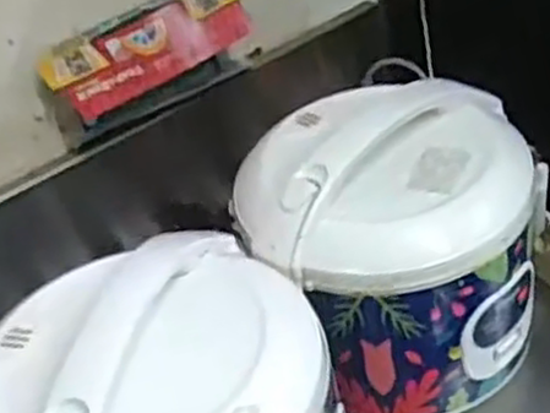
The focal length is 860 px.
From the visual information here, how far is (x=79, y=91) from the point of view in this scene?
0.792m

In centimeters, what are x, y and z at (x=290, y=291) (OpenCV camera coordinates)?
(1.2, 6.1, 61.7)

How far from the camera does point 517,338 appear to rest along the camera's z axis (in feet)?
2.396

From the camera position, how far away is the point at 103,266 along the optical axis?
2.107ft

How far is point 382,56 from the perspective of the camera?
101.8 cm

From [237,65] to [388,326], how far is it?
14.90 inches

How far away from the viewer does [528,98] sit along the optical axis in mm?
892

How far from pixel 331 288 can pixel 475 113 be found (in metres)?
0.221

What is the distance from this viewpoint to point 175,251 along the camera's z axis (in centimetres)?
65.1

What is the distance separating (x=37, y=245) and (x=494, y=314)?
50.0cm

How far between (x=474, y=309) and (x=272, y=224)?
0.175 metres

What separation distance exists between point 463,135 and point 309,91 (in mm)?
404

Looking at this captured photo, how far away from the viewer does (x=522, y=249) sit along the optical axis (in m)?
0.687

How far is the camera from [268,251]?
66.8 cm

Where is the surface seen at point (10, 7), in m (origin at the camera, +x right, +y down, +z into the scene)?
(-0.215, -0.161, 0.777)

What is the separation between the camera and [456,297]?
66.0 cm

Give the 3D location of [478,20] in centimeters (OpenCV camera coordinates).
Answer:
(21.1, -19.2, 89.4)

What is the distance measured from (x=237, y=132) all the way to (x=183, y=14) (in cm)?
23.3
